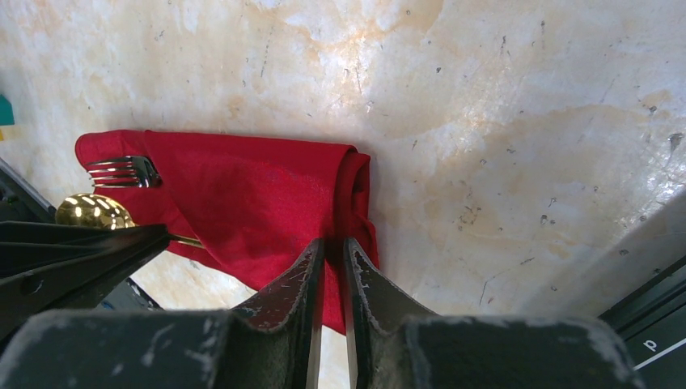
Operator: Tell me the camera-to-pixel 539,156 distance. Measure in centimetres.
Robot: roughly 11.9 centimeters
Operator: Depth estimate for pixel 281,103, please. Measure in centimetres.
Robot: roughly 17.3 centimeters
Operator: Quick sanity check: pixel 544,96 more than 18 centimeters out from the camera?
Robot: nope
